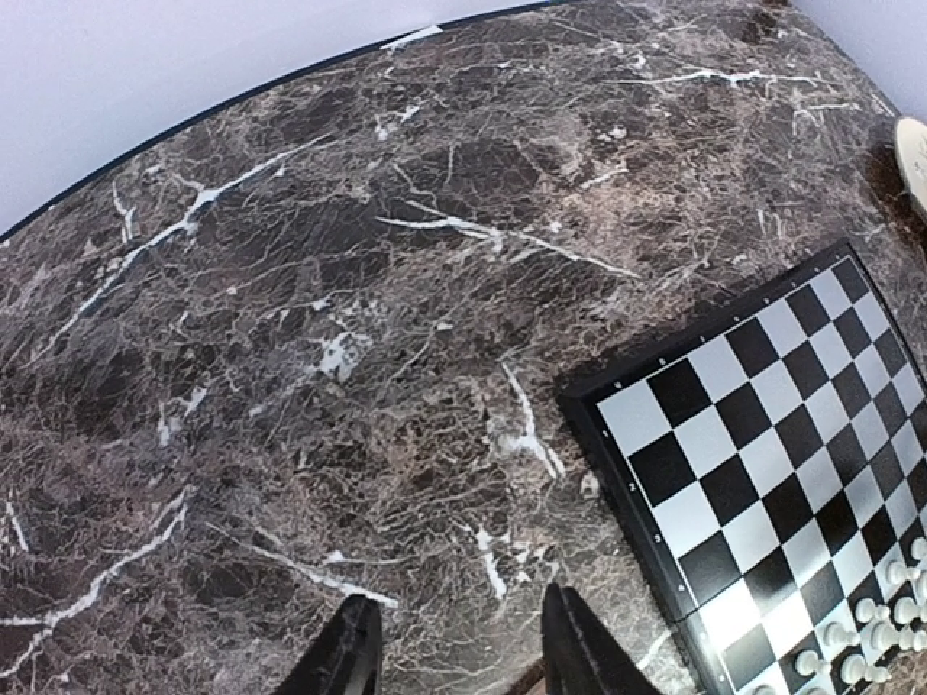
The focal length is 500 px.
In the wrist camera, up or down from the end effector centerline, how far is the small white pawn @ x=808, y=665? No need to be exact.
6 inches down
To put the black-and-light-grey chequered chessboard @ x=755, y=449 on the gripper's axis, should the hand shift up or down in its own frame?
down
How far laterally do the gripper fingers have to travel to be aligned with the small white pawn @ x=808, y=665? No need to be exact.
8 inches right
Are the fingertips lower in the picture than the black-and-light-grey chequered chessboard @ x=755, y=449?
yes
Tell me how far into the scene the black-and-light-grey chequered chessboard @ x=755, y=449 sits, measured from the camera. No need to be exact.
roughly 10 inches
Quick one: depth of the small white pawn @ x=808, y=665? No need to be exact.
roughly 8 inches
